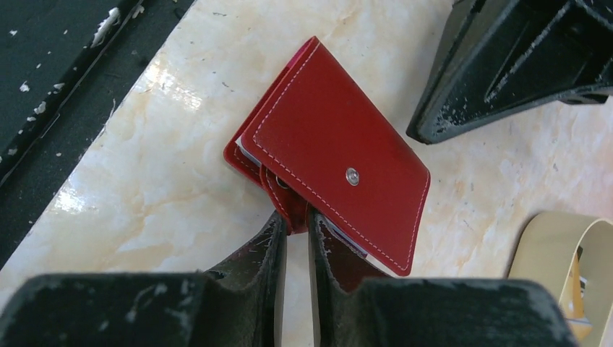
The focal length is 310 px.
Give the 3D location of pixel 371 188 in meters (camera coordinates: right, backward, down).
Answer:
(0.031, -0.149, 0.006)

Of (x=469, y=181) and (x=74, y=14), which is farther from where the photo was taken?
(x=469, y=181)

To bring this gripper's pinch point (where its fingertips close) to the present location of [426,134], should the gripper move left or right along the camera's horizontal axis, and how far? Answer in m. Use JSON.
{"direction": "right", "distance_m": 0.062}

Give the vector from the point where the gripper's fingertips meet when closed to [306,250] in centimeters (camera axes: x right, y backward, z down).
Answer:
(0.4, -3.2, 2.3)

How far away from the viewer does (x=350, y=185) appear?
140 mm

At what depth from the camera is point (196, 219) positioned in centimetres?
15.2

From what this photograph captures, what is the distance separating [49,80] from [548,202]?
1.227ft

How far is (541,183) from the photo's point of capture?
0.924 feet

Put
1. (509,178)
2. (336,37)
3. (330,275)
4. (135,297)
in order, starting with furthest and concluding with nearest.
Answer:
1. (509,178)
2. (336,37)
3. (330,275)
4. (135,297)

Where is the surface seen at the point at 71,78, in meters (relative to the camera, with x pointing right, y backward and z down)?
(-0.093, -0.123, -0.039)

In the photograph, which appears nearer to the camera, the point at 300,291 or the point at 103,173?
the point at 103,173

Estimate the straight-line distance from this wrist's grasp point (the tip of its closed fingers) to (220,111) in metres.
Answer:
0.064

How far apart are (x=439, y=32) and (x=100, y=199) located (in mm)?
217

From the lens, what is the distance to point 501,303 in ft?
0.106

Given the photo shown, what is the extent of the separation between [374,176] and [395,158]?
0.021 m

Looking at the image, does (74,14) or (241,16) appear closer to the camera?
(74,14)

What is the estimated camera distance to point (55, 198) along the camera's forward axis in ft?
0.413

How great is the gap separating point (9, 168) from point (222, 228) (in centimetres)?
8.7

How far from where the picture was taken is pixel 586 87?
0.145 meters

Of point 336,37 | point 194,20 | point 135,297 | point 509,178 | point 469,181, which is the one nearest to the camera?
point 135,297

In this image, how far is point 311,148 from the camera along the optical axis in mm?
130

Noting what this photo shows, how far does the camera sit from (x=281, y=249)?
104 millimetres

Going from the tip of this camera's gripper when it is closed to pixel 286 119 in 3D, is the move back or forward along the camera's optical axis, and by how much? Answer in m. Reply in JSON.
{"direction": "back", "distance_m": 0.025}

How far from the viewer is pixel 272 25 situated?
0.513 feet

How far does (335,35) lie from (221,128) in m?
0.082

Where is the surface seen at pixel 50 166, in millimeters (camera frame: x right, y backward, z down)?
(-104, -125, -4)

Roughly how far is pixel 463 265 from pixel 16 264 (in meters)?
0.272
